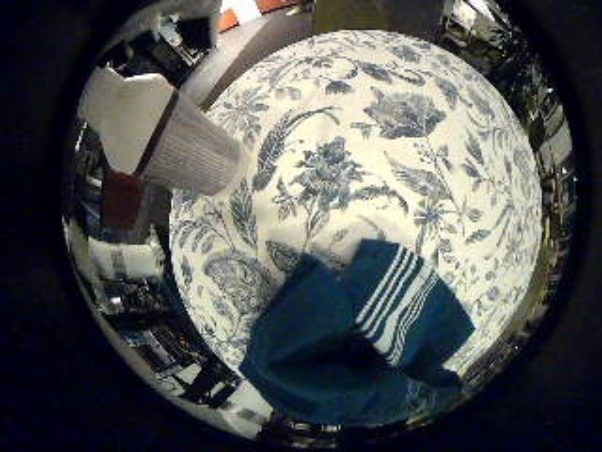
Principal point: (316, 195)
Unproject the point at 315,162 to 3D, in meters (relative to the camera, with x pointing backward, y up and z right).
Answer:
(-0.153, 0.029, -0.004)

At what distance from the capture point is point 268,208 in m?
0.149

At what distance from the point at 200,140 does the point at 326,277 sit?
15.2 centimetres

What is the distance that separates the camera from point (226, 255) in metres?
0.144

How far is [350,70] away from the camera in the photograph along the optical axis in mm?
175

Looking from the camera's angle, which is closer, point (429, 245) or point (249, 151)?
point (429, 245)

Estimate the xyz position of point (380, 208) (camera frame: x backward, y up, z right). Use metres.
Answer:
(-0.135, -0.018, 0.062)

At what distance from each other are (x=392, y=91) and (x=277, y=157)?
0.601ft

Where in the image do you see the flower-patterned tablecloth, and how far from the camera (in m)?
[377, 142], 0.149 m

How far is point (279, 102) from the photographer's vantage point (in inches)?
6.93

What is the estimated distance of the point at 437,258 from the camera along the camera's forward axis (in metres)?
0.115

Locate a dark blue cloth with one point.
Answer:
(356, 347)

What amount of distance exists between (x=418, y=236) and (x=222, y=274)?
232 mm

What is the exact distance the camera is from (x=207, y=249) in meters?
0.148

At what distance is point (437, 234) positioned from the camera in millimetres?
121

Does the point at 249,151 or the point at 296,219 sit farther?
the point at 249,151

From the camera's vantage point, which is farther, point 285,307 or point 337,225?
point 337,225

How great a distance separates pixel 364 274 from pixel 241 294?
5.78 inches

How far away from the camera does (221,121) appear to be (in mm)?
186
